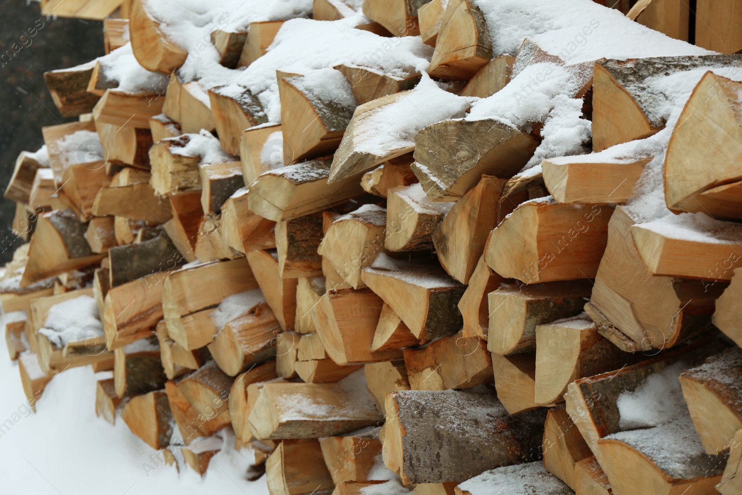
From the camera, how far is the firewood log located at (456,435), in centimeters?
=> about 151cm
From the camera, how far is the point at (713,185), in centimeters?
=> about 121cm
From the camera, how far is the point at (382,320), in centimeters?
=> about 172cm
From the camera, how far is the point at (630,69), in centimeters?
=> about 139cm
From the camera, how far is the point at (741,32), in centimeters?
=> about 160cm
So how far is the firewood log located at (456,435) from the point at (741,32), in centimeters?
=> about 83cm
